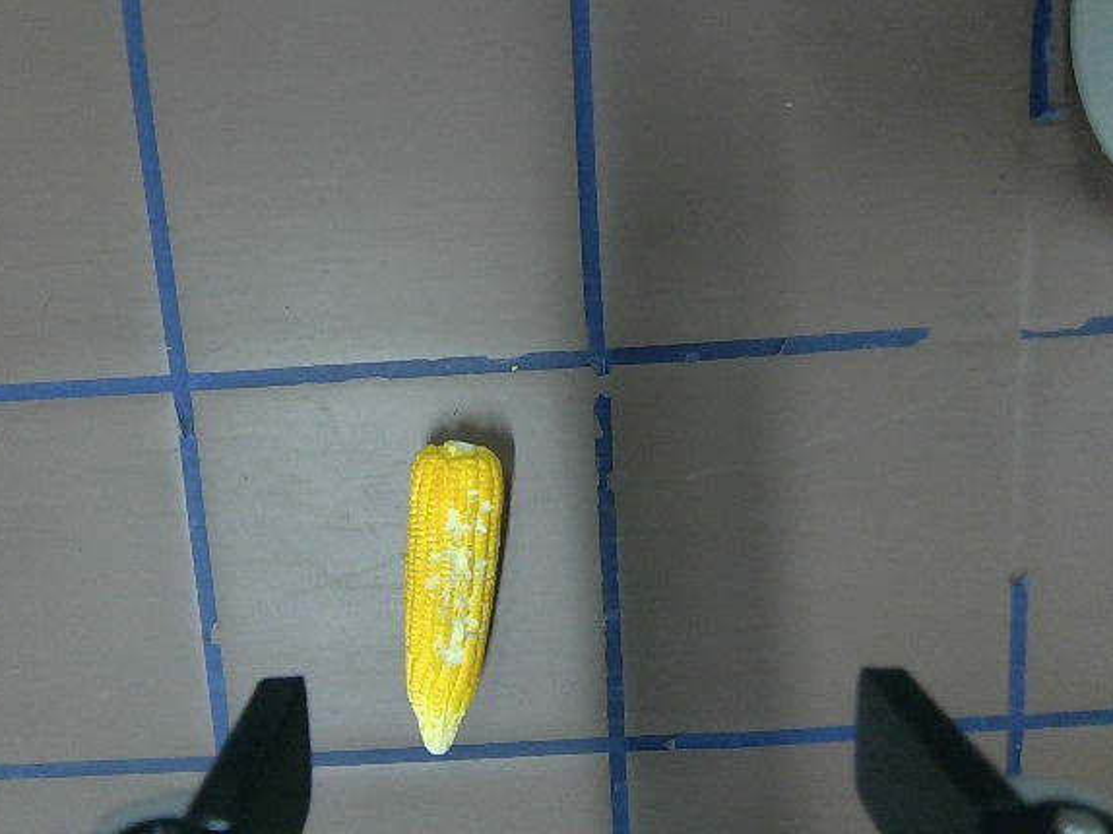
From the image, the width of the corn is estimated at 0.048 m.
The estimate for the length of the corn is 0.178 m.
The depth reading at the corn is 0.480 m.
